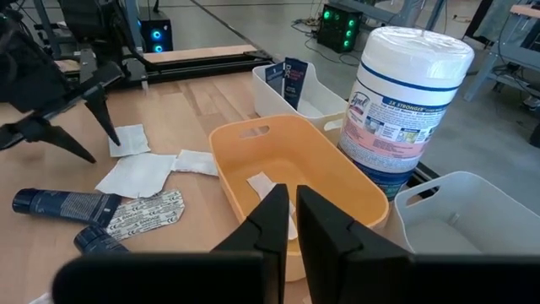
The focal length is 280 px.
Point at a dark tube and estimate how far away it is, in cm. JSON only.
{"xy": [89, 208], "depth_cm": 32.2}
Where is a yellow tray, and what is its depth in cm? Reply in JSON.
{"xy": [289, 152], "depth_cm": 41.8}
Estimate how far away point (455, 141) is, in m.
2.031
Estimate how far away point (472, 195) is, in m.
0.328
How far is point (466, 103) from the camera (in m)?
2.548
